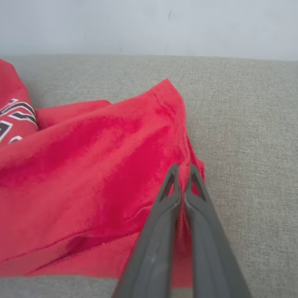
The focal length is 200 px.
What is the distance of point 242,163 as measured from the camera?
14.3 centimetres

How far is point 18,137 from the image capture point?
0.178 meters

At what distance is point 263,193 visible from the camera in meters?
0.125

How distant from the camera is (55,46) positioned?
49.7cm

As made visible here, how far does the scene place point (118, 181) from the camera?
0.464 ft

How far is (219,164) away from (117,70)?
18.4 cm

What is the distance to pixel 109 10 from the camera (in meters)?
0.398

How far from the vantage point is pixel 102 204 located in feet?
0.440

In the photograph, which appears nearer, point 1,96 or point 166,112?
point 166,112

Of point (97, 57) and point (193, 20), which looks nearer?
point (97, 57)

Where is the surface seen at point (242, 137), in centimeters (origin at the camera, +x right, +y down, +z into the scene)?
(7.6, -1.0, 15.7)

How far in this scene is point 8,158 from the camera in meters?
0.153

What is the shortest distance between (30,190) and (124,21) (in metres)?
0.366

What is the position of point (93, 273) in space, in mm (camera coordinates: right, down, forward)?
(-33, 73, 121)

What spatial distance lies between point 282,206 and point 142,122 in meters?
0.121

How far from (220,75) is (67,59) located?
219 mm

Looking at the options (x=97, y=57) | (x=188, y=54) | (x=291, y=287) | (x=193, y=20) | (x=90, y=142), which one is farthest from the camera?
(x=188, y=54)

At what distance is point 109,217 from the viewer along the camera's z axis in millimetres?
132

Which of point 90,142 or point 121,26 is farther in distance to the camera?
point 121,26

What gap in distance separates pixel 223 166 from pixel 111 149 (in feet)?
0.281

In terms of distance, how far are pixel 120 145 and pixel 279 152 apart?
4.86 inches

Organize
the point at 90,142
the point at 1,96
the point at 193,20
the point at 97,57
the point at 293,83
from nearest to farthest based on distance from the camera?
the point at 90,142, the point at 293,83, the point at 1,96, the point at 97,57, the point at 193,20

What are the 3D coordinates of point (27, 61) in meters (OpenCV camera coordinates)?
(-0.173, -0.126, 0.336)
